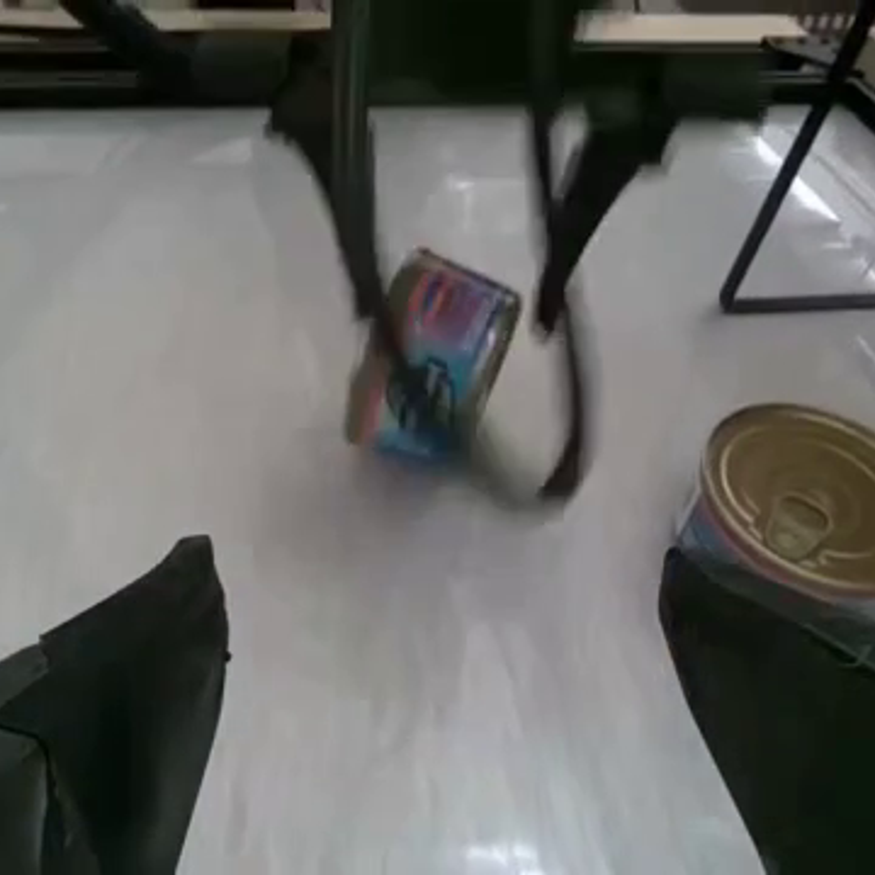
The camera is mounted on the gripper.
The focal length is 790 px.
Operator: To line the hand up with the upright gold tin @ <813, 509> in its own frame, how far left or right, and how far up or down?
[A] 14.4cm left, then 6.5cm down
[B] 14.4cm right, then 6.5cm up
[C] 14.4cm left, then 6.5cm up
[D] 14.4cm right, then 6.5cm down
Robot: [D]
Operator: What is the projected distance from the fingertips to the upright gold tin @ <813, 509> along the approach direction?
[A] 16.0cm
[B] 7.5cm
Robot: [A]
